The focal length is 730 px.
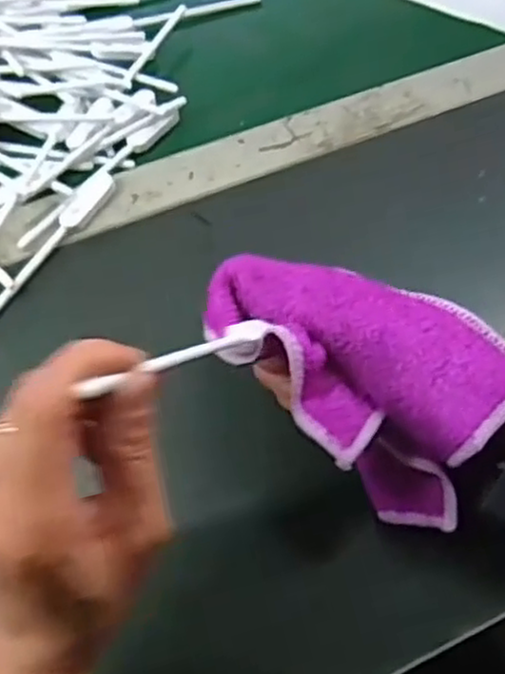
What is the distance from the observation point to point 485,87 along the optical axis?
50.3 cm

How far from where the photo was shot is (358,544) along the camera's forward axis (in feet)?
1.385

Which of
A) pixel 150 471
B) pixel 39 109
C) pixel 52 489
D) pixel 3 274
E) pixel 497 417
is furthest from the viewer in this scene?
pixel 39 109

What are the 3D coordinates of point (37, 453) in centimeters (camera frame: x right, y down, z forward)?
(-6.6, 3.6, 23.7)

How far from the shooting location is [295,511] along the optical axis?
0.431m

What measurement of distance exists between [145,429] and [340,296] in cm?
12.9

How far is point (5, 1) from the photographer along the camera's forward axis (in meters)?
0.533

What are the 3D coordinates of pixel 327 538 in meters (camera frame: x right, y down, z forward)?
(0.044, 0.116, 0.427)

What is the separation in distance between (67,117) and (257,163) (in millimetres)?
132

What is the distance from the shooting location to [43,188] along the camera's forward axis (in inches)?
18.56

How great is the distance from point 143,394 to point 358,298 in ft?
0.427

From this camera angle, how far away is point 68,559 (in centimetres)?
25.0

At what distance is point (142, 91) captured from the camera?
0.513m

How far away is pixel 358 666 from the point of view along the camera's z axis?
420 millimetres

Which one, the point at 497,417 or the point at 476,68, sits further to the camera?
the point at 476,68

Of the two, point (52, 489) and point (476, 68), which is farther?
point (476, 68)

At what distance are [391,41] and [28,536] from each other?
447 mm

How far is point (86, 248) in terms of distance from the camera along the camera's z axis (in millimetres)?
464

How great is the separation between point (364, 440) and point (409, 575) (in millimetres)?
119

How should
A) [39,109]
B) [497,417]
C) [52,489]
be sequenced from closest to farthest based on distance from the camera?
[52,489] → [497,417] → [39,109]

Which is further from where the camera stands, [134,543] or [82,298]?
[82,298]

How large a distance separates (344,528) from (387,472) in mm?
60

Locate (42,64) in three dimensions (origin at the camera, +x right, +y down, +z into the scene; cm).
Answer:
(-14.5, -19.0, 51.4)
